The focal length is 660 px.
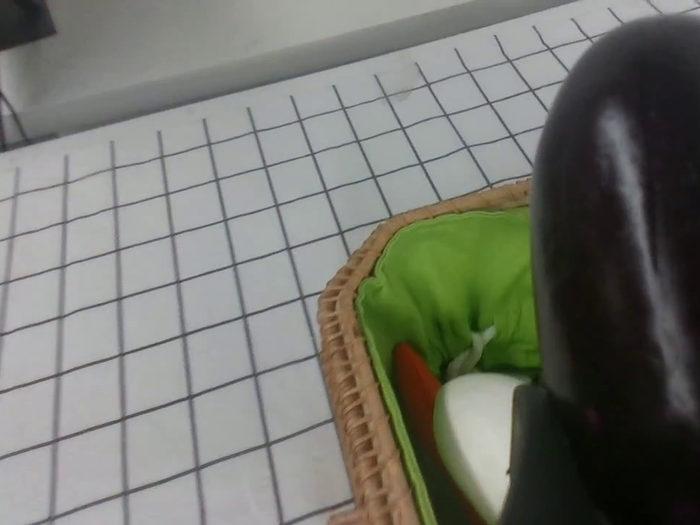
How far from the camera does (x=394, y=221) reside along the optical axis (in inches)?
12.88

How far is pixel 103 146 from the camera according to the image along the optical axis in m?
0.65

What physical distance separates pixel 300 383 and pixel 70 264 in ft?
0.75

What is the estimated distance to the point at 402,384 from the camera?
0.32 metres

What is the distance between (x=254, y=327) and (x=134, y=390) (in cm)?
8.5

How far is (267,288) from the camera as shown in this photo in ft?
1.60

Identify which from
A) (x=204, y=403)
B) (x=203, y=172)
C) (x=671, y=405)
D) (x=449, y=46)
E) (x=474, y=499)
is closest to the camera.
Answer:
(x=671, y=405)

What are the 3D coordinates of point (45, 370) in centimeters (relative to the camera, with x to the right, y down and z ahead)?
(-20.3, 7.3, 46.5)

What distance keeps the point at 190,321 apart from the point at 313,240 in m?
0.11

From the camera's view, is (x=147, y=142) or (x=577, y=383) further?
(x=147, y=142)

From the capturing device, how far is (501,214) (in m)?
0.33

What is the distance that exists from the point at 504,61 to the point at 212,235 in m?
0.34

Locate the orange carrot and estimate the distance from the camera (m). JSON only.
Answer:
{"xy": [416, 386], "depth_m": 0.313}

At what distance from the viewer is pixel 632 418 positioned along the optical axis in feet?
0.32

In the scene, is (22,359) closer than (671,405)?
No

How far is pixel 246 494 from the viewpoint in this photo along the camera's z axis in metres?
0.38

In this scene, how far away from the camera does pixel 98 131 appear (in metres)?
0.66

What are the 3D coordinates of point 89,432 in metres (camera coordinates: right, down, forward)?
(-0.160, 0.105, 0.425)
